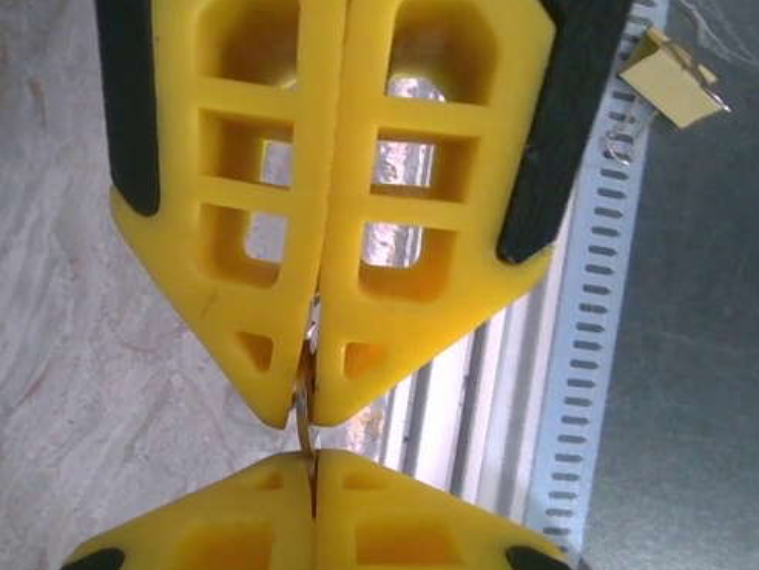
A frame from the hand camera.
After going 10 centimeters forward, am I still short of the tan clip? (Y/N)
Y
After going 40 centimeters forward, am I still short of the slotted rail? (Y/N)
N
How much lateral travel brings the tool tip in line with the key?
0.1 centimeters to the left
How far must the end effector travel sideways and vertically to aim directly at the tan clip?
19.3 centimeters to the right and 2.1 centimeters up
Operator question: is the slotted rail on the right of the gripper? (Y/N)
Y
